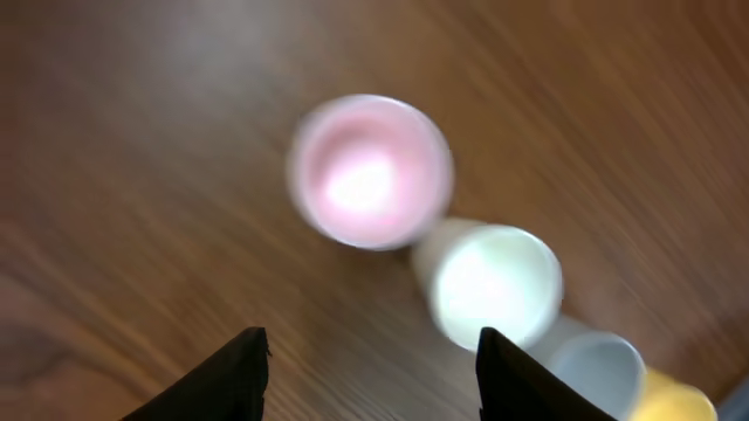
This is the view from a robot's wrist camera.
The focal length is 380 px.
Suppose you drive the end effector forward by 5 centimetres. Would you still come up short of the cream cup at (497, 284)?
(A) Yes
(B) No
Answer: A
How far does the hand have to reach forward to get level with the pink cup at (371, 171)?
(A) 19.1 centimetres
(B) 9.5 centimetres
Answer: A
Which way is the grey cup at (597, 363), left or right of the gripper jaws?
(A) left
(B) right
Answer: B
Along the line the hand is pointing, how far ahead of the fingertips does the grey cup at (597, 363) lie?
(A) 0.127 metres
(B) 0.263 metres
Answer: A
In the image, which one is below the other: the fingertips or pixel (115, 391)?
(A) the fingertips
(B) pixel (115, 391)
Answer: B
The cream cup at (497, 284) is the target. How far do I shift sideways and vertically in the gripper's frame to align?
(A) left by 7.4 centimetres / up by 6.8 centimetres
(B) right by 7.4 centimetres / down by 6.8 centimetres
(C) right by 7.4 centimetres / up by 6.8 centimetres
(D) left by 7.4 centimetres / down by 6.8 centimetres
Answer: B
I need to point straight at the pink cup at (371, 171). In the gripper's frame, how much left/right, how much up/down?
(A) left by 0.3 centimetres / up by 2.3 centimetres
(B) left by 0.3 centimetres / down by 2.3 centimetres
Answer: B
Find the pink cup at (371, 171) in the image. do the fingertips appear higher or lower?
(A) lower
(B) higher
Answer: A
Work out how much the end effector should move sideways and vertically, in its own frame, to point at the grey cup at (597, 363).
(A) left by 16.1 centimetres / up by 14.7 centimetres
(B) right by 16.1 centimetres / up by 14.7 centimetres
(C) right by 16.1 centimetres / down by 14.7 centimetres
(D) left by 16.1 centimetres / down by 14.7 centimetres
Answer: C
